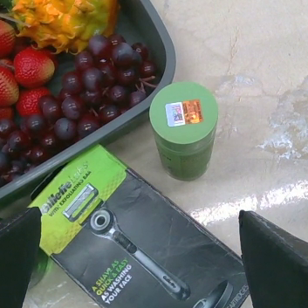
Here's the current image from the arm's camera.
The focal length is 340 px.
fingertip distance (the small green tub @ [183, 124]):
11 centimeters
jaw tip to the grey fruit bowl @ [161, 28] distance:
22 centimeters
